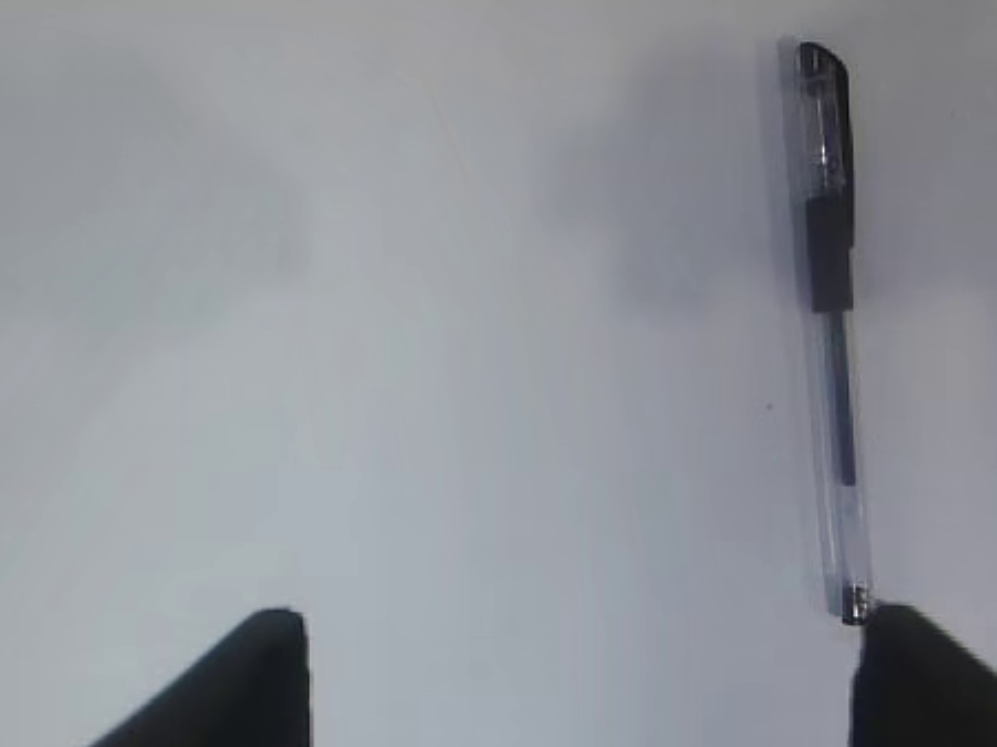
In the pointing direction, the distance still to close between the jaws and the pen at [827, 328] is 0.173 meters.
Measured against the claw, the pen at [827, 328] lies right.
